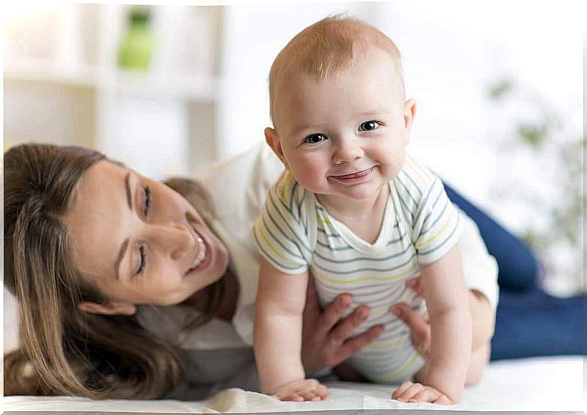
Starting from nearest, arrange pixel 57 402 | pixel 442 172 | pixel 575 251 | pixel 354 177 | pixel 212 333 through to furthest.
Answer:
pixel 354 177
pixel 57 402
pixel 212 333
pixel 442 172
pixel 575 251

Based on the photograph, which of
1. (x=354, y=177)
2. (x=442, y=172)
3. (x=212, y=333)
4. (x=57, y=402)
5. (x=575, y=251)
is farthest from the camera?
(x=575, y=251)

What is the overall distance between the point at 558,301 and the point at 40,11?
69.4 inches

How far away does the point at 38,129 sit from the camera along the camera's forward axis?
227 centimetres

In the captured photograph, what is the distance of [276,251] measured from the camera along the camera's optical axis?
2.20ft

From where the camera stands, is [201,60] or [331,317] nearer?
[331,317]

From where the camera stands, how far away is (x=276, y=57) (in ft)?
2.04

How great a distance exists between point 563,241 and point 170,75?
1.42 m

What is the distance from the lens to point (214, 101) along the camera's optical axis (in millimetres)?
2424

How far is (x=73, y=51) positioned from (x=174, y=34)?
13.4 inches

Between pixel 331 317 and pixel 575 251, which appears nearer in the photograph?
pixel 331 317

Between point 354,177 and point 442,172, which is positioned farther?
point 442,172

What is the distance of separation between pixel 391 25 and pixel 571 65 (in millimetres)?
1576

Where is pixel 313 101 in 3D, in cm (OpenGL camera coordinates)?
(2, 9, -55)

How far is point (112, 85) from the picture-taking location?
90.4 inches

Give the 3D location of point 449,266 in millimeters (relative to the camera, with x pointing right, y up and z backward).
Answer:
(150, -57, -650)

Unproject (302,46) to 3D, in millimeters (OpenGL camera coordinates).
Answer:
(8, 135, -569)

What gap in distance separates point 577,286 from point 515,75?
28.4 inches

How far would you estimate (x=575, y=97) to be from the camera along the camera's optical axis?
2.14 meters

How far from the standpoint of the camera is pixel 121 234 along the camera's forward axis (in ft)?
2.47

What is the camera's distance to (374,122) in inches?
22.3

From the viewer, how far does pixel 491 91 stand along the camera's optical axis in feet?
7.22

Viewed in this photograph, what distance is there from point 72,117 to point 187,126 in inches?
15.9
